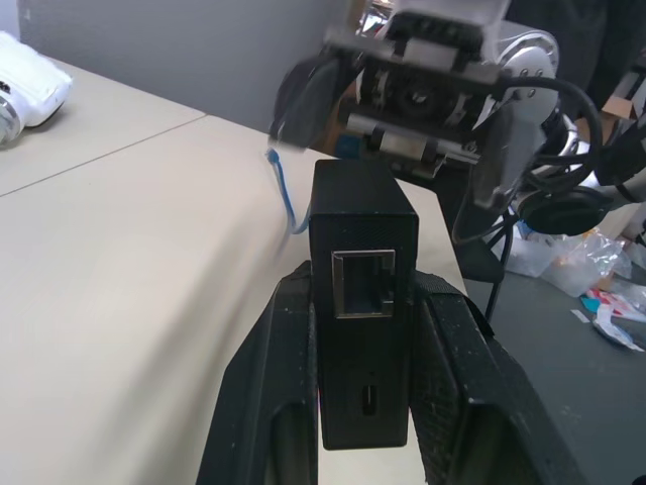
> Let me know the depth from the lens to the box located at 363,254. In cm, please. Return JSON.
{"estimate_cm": 7.4}
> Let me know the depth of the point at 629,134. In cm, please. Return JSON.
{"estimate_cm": 30.9}
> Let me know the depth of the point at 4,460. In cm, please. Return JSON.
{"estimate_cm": 15.4}
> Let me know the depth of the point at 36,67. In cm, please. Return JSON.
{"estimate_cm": 39.8}
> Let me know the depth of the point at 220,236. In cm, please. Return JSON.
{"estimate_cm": 33.7}
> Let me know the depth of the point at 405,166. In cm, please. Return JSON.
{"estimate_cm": 17.5}
